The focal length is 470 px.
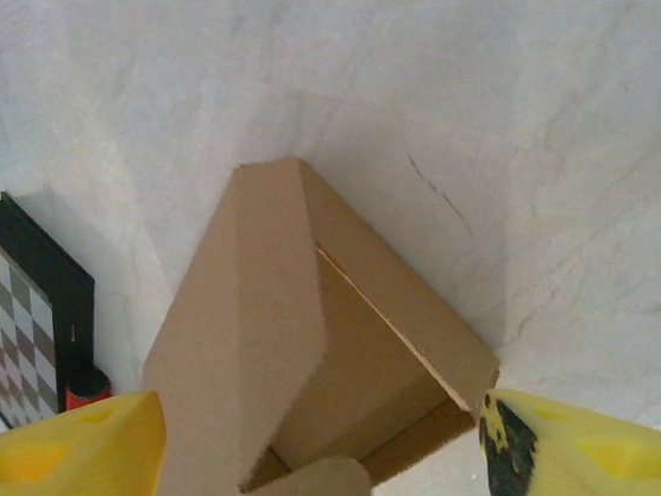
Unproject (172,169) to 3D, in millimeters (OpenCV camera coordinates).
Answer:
(-106, -53, 309)

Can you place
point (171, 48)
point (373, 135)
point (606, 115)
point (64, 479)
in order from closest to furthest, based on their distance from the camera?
point (64, 479), point (606, 115), point (373, 135), point (171, 48)

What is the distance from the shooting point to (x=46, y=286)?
0.410 metres

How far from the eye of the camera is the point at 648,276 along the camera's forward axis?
0.170 meters

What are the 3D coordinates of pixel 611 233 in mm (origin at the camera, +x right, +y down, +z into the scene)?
(102, -5, 173)

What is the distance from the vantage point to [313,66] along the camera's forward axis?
222mm

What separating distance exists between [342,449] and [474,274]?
14.5 cm

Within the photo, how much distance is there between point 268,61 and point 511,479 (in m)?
0.215

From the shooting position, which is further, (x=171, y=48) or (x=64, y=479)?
(x=171, y=48)

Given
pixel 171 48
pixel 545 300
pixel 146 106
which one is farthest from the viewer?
pixel 146 106

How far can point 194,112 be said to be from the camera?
280 mm

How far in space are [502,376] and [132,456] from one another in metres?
0.179

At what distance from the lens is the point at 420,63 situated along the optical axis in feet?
0.631

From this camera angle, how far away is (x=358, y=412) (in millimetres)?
271

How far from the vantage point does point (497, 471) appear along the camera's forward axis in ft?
0.290

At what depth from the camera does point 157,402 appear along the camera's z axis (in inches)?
3.59

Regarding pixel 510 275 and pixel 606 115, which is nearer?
pixel 606 115

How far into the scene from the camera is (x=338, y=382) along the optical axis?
0.897ft

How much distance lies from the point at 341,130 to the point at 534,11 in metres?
0.094

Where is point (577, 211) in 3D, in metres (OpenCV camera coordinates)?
(0.092, -0.014, 0.177)

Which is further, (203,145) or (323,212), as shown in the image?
(203,145)

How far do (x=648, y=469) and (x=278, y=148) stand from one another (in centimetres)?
21.3

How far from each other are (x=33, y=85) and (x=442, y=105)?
365 mm
